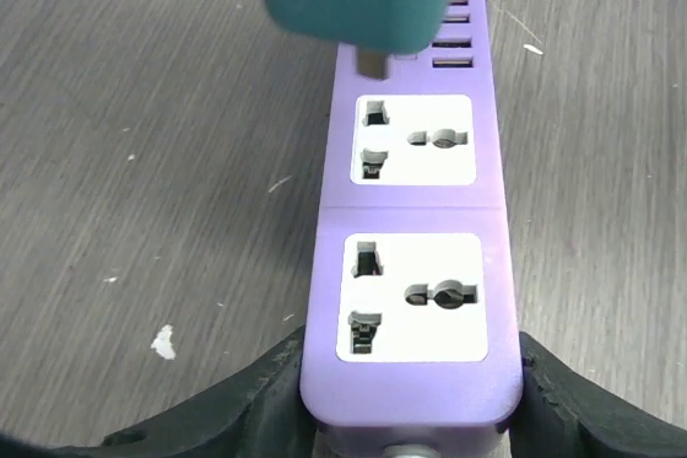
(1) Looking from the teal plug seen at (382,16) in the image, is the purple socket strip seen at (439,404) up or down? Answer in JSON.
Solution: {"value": "down"}
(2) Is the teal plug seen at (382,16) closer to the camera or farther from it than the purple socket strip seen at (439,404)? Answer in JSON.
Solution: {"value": "closer"}
